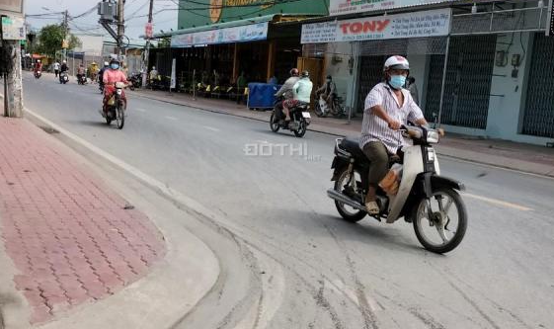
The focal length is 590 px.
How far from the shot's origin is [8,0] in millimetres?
8609

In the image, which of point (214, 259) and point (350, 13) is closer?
point (214, 259)

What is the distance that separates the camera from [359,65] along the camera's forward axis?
82.6ft

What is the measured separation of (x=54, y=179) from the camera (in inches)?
295

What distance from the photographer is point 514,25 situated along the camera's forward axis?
52.8ft

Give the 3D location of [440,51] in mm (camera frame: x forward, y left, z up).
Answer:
(19009, -5303, 3642)

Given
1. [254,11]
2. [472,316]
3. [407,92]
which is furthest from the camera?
[254,11]

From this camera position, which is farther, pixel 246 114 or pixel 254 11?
pixel 254 11

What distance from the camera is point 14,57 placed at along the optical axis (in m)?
13.9

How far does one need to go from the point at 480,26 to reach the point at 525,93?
8.97ft

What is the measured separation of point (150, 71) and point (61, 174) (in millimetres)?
41182

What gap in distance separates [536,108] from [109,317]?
16.5 metres

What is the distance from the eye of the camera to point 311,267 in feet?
16.6

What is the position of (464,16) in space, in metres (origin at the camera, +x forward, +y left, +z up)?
(16.51, -5.27, 4.16)

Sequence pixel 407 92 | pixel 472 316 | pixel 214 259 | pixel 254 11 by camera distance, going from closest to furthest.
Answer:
pixel 472 316, pixel 214 259, pixel 407 92, pixel 254 11

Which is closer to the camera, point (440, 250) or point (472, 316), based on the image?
point (472, 316)

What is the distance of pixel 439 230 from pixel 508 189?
15.3 ft

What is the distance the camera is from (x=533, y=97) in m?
17.5

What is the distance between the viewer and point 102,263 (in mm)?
4545

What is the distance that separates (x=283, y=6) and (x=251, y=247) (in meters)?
27.8

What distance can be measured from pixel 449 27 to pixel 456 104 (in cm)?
424

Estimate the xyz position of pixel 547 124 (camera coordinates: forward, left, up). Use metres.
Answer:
(17.19, -7.92, 1.16)

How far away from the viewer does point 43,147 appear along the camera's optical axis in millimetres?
10043
